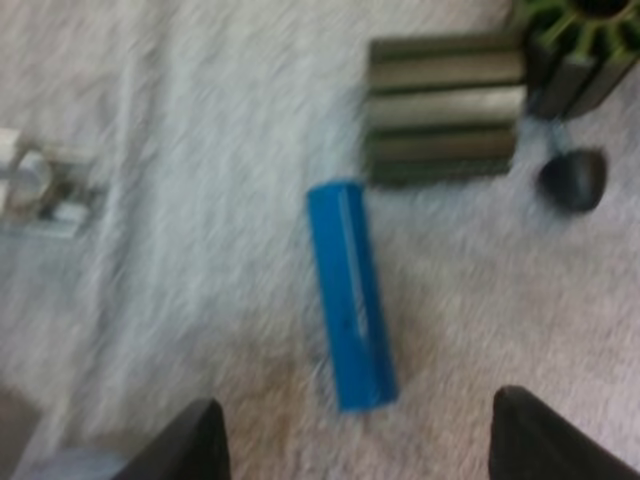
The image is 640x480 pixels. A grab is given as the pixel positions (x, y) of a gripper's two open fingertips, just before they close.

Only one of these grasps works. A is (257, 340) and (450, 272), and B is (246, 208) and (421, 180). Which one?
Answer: A

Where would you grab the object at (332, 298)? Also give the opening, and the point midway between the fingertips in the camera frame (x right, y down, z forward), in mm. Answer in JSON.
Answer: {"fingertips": [[286, 306], [416, 284]], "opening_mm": 40, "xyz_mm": [6, 14, 185]}

